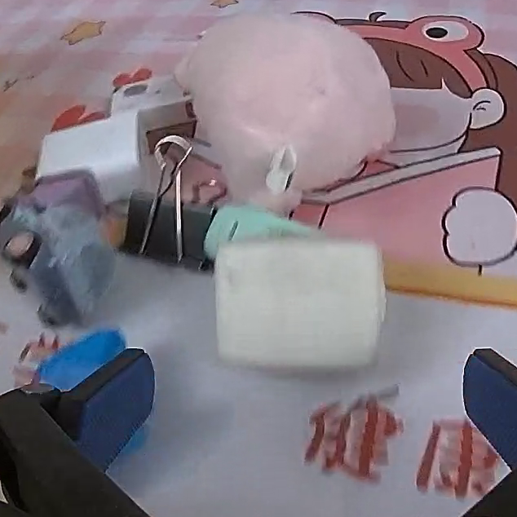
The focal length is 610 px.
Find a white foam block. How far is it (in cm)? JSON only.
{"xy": [298, 304], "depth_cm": 18.7}
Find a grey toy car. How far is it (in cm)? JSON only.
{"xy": [58, 255], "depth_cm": 20.7}
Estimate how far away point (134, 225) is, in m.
0.250
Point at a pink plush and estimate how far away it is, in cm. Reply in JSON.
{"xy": [298, 100], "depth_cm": 22.0}
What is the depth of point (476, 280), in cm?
22.7
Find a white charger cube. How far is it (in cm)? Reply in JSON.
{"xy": [95, 153], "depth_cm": 26.4}
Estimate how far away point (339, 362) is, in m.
0.185
